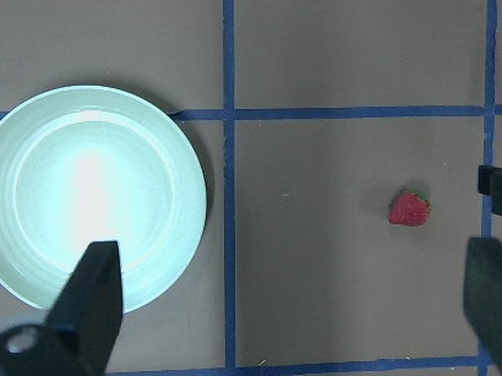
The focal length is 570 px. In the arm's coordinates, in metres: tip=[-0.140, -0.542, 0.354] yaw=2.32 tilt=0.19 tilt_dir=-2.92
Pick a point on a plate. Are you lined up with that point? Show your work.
Plate: at (85, 164)
Where the gripper would land: (237, 138)
Gap right in the picture ~ -0.133 m
Gap up in the picture ~ -0.018 m
Picture right, in the arm's axes = (cos(yaw), sin(yaw)) = (cos(2.32), sin(2.32)) = (-0.681, 0.732)
Picture up, in the arm's axes = (-sin(yaw), cos(yaw)) = (-0.732, -0.681)
Move = gap right * picture right + gap up * picture up = -0.133 * (-0.681, 0.732) + (-0.018) * (-0.732, -0.681) = (0.104, -0.085) m
Goal = tip + move = (-0.140, -0.542) + (0.104, -0.085) = (-0.036, -0.627) m
Length of the move = sqrt(0.104**2 + (-0.085)**2) = 0.134 m
Lined up (within 0.02 m)? 0.134 >= 0.02, so no
